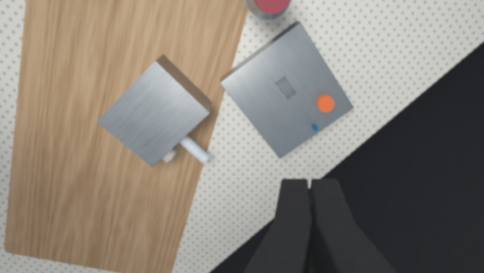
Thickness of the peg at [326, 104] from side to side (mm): 19
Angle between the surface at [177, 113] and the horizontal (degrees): 0
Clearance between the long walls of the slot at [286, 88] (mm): 13
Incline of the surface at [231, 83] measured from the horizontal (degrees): 0
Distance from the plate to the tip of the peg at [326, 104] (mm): 10
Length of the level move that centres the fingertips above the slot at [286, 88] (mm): 59
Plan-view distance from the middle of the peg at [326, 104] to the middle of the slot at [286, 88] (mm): 51
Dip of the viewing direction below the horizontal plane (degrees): 70
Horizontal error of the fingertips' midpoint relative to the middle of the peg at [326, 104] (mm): 107
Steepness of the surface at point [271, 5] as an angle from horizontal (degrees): 0
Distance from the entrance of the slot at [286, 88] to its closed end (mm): 16
